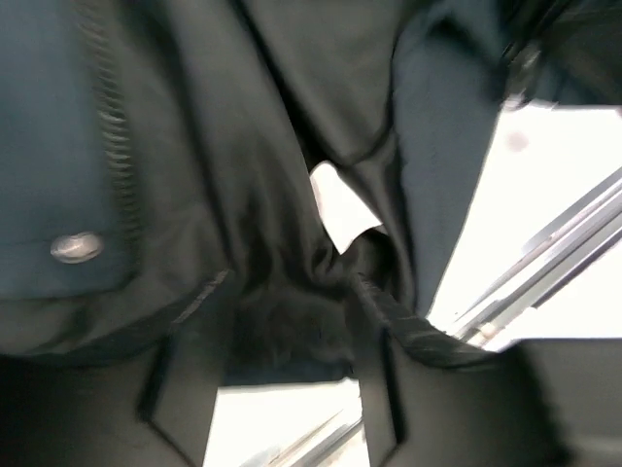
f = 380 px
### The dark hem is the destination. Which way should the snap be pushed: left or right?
Right.

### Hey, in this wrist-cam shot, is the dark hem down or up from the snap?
Down.

